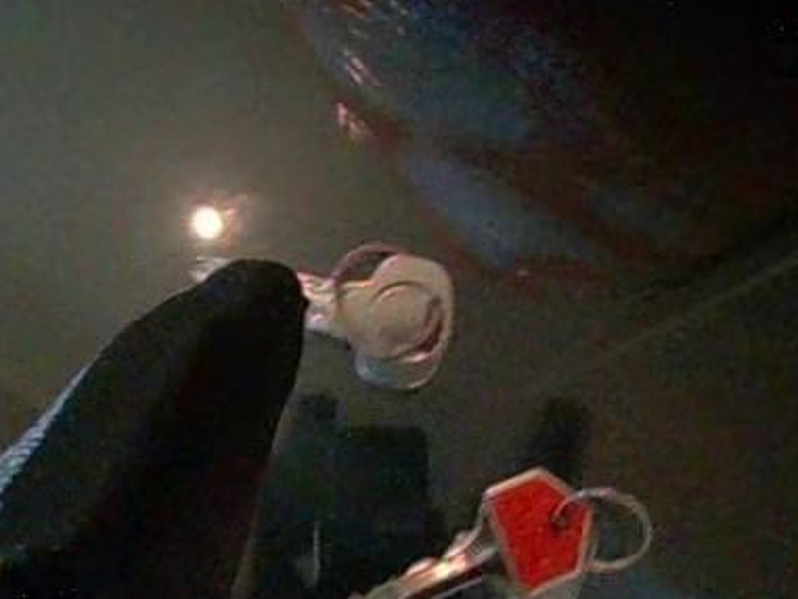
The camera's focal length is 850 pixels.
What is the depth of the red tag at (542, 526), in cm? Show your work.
True span ≈ 2.0 cm
Endpoints: (524, 474), (561, 577)
Span in pixels = √((561 - 524)² + (577 - 474)²) = 109 px
Depth = focal length · true span / span in pixels = 850 · 2.0 / 109 = 15.6 cm
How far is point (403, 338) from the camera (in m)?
0.176
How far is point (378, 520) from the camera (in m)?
0.167
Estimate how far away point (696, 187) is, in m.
0.202
